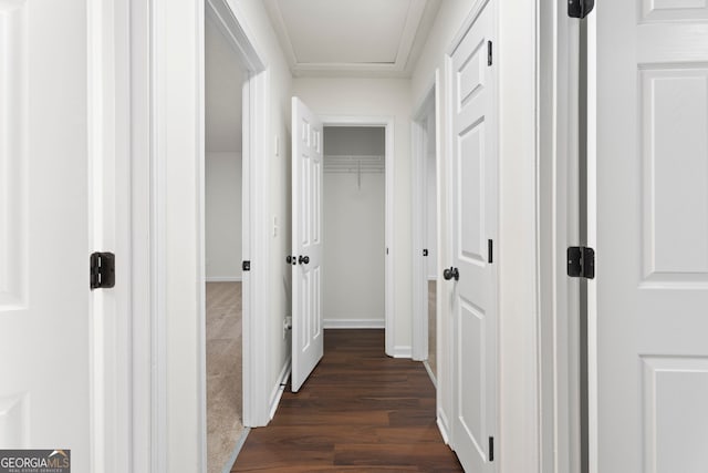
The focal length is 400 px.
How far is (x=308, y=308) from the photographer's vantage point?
10.5 ft

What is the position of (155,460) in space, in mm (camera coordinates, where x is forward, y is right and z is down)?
(1076, -538, 606)

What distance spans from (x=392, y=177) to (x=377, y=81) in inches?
35.9

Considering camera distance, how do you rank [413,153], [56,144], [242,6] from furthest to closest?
[413,153] > [242,6] > [56,144]

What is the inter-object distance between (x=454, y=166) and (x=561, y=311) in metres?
1.17

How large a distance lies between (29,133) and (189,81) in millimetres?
691

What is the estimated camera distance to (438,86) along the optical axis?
2.51m

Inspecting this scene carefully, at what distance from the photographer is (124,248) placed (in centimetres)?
102

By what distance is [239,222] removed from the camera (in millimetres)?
8125

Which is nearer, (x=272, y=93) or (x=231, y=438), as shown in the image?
(x=231, y=438)

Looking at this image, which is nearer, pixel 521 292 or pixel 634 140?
pixel 634 140

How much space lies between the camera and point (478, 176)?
5.88 feet

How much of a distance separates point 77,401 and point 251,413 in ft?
5.44

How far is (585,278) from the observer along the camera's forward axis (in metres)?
1.17

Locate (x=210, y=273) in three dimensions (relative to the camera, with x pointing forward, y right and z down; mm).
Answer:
(8172, -2948, 751)

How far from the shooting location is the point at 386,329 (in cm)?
373

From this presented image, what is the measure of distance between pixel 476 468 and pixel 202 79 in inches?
78.4

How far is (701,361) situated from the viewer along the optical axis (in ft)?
3.59

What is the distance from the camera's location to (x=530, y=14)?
126 cm

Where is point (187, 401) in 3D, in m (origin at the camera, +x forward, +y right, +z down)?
(1.36, -0.57, 0.56)

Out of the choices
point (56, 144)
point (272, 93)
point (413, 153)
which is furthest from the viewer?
point (413, 153)

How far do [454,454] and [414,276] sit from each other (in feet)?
5.57

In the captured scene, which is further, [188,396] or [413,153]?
[413,153]
